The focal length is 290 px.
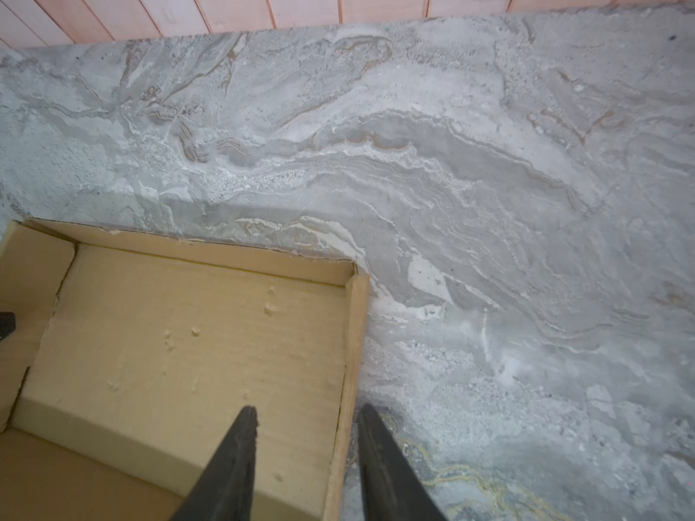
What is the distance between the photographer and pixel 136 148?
10.43 inches

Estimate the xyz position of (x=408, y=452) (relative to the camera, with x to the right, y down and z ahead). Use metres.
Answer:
(0.036, 0.111, 0.190)

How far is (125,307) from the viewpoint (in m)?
0.226

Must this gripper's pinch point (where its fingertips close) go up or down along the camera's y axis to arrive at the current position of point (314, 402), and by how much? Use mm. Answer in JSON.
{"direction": "down", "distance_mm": 42}

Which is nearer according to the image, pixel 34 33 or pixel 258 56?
pixel 258 56

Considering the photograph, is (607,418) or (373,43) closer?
(607,418)

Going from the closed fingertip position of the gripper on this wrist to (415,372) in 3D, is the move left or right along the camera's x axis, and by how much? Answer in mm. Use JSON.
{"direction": "right", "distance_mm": 57}

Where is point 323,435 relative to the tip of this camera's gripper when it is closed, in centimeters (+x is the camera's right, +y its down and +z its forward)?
(-0.2, 6.0, 10.0)

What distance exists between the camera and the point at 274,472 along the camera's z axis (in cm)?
19.1

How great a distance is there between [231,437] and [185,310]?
0.178 metres

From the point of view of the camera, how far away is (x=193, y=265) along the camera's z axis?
230 millimetres

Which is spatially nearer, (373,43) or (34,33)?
(373,43)

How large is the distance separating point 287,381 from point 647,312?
8.72 inches

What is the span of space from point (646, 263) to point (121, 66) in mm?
491

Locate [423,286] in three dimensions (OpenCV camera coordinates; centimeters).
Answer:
(5.0, 1.7, 21.2)

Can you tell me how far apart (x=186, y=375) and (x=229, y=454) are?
17.3 centimetres

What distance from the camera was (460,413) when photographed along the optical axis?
19.3cm

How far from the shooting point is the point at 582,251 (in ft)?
0.690

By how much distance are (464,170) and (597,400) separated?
6.00 inches

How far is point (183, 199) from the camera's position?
9.68 inches

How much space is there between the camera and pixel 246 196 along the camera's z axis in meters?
0.241

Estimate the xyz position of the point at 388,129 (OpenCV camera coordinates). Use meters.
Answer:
(0.031, -0.100, 0.243)

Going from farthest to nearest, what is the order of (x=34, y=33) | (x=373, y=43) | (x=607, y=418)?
(x=34, y=33) > (x=373, y=43) > (x=607, y=418)

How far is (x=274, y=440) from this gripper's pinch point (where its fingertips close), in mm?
126

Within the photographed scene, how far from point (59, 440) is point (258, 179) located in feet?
0.836

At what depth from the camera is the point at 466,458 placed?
18.7cm

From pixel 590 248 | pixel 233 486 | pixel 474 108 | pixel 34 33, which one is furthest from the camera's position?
pixel 34 33
